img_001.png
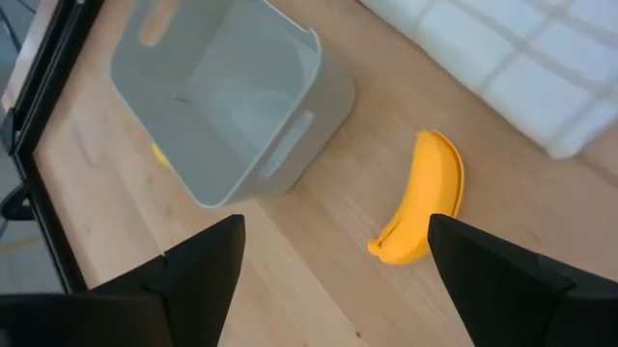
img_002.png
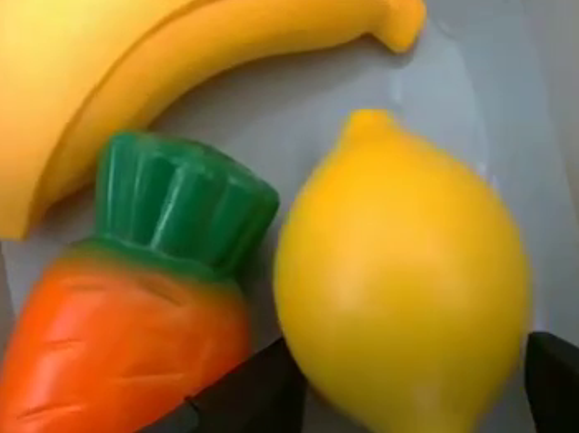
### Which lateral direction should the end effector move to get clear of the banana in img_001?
Left

